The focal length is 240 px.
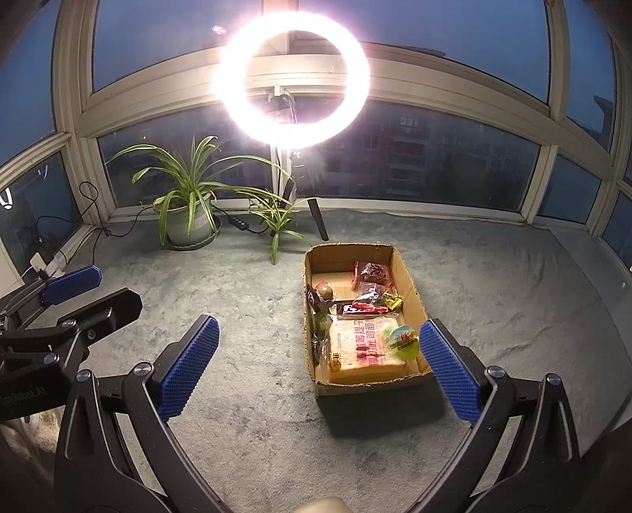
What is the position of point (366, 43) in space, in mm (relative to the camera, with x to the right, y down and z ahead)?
(113, -471, 399)

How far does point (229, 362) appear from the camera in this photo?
1.051ft

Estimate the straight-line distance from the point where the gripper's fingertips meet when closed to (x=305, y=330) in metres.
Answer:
0.186

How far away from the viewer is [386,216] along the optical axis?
65.7cm

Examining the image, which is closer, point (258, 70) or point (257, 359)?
point (257, 359)

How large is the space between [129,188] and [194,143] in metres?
0.433

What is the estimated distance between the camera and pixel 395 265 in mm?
438

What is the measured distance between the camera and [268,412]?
0.867 ft

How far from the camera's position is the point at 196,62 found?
390 millimetres

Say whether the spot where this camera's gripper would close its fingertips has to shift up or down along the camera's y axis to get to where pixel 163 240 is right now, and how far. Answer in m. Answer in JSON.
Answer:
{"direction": "up", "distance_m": 0.055}

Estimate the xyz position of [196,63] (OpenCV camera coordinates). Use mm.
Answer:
(-283, -438, 392)

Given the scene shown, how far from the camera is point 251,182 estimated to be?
0.652 metres

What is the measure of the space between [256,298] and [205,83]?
1.638 feet

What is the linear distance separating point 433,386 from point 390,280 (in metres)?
0.209

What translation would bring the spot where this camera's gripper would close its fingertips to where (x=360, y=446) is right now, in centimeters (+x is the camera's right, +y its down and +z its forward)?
(5.2, 20.9, 9.8)

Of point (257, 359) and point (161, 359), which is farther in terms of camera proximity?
point (257, 359)

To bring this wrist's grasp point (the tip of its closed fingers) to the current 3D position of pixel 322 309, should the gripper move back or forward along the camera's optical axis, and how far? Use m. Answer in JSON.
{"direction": "forward", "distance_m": 0.220}

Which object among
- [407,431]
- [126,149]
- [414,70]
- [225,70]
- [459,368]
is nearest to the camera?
[459,368]

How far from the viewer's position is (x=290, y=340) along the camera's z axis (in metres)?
0.358

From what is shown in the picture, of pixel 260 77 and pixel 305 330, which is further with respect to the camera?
pixel 260 77

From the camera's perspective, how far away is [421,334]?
4.25 inches

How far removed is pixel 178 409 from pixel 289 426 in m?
0.251

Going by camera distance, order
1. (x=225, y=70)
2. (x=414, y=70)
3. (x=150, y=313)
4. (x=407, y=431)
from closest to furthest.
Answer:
1. (x=407, y=431)
2. (x=225, y=70)
3. (x=150, y=313)
4. (x=414, y=70)

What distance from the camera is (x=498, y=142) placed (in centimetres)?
54.6

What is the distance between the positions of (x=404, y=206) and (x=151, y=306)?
2.279 feet

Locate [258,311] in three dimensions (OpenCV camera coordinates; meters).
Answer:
(-0.100, 0.106, 0.400)

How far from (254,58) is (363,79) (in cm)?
26.7
